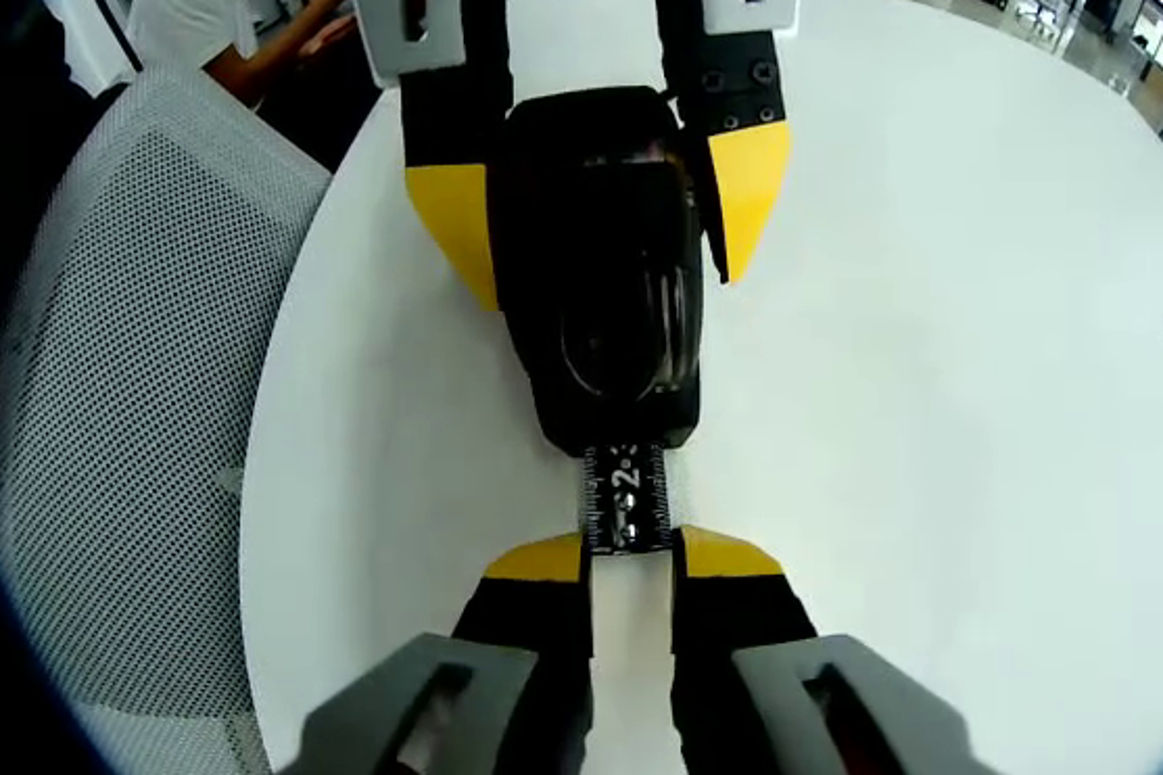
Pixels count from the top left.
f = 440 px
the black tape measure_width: 0.023 m
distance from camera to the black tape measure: 0.114 m
